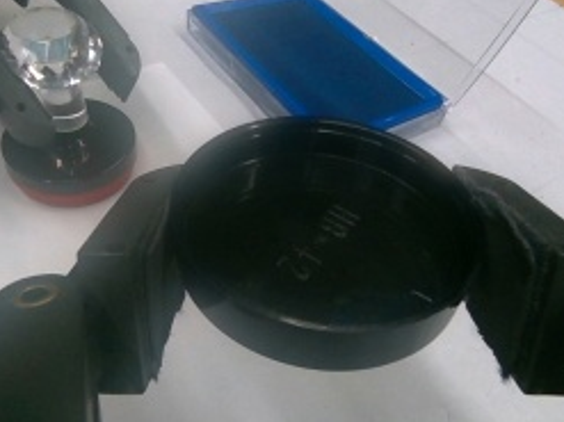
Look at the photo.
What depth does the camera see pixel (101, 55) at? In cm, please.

18.9 cm.

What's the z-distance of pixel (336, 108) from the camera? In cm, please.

24.9 cm.

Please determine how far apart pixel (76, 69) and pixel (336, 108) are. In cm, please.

12.6 cm.

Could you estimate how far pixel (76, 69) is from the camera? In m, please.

0.171 m.

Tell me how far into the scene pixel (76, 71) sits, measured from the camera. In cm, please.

17.1 cm.

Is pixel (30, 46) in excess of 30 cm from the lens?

No.

